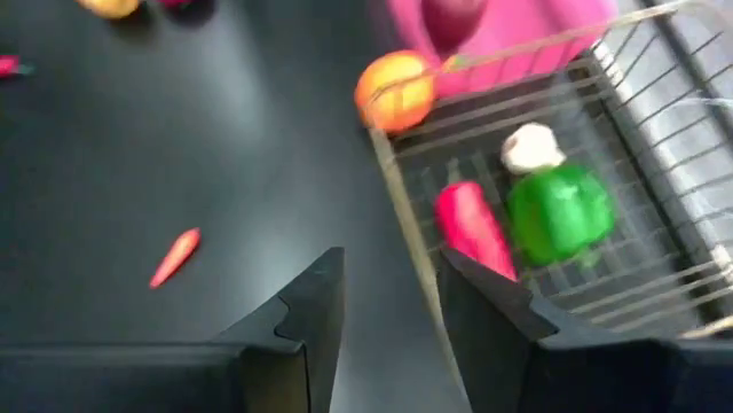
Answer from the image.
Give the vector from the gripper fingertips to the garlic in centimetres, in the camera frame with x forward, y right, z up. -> [23.7, 14.4, 6.8]
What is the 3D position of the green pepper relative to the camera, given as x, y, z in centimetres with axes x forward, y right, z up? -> [29.4, 15.6, -0.3]
